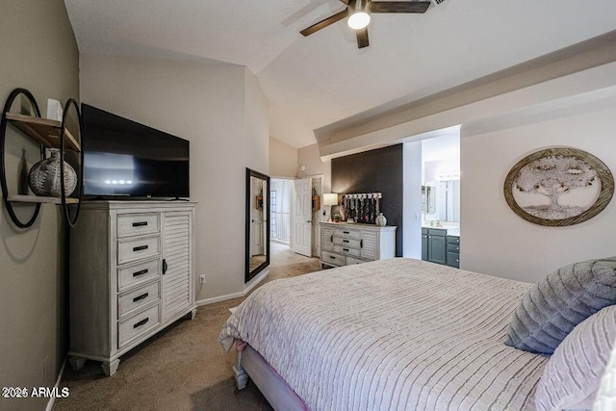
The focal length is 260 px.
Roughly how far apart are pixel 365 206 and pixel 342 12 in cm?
353

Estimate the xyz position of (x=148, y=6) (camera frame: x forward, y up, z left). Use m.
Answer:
(2.38, 1.83, 1.46)

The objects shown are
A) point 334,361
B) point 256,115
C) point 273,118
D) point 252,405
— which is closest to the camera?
point 334,361

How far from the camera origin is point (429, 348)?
103cm

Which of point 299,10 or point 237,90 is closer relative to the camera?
point 299,10

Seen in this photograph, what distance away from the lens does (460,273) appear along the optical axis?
219 centimetres

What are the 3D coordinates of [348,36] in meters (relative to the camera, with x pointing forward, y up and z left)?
(2.90, 1.90, -0.46)

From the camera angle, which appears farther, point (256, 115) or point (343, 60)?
point (256, 115)

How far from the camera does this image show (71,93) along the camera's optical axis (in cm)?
250

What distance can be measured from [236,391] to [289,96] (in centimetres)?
415

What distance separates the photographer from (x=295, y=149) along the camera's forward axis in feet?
22.7

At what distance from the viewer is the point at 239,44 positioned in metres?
3.12

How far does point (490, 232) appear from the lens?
3.26 m

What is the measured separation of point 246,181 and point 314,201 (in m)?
2.78

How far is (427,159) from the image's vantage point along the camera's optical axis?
19.0 feet

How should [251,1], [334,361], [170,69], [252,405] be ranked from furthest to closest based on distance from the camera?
1. [170,69]
2. [251,1]
3. [252,405]
4. [334,361]

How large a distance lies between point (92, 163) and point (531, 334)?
3015 millimetres

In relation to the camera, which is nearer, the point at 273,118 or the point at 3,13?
the point at 3,13

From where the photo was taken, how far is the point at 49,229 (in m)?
1.75

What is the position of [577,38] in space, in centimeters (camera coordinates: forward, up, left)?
(234, 151, -244)

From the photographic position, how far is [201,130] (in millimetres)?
3414

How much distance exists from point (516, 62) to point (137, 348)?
466cm

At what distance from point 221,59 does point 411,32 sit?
7.64 ft
